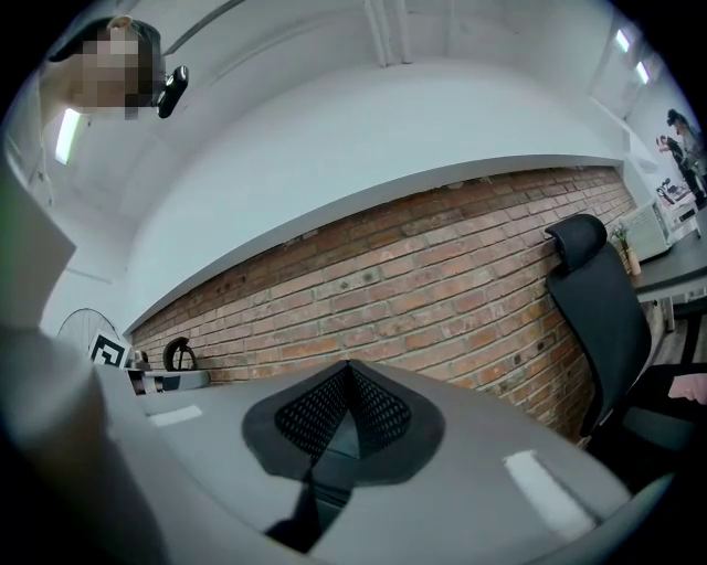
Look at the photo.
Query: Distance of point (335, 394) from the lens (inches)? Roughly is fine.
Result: Roughly 4 in.
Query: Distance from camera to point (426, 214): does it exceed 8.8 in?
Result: Yes
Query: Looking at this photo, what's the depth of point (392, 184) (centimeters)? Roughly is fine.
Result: Point (392, 184) sits about 46 cm away.
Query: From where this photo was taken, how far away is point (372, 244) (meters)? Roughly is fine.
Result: I'd say 0.56 m.
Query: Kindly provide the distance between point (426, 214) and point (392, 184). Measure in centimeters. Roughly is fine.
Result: Roughly 17 cm.
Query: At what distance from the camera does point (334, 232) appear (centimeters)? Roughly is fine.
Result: 61 cm or so.
